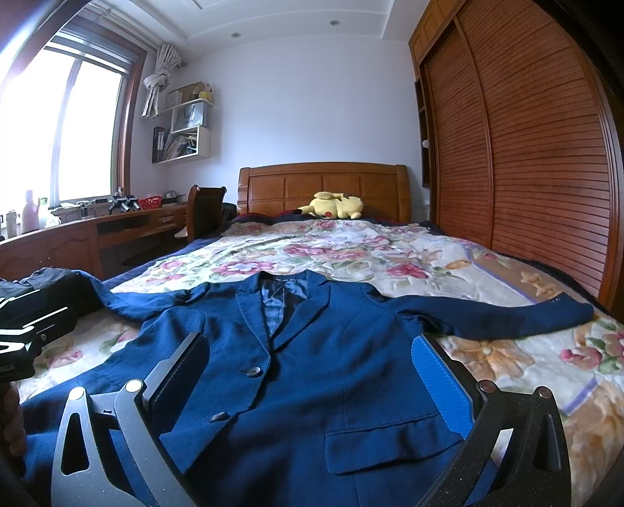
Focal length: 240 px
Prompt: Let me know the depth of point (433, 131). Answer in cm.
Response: 128.8

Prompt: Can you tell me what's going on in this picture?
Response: A blue suit jacket is spread out on a bed with a floral cover in a bedroom, with black gripper jaws in the foreground.

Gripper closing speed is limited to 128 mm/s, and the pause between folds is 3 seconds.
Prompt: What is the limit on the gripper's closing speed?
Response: 128 mm/s

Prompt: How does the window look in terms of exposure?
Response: Overexposed, almost pure white

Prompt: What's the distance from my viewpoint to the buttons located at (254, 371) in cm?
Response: 25.3

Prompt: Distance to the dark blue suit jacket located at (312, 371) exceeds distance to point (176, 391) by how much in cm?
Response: 19.3

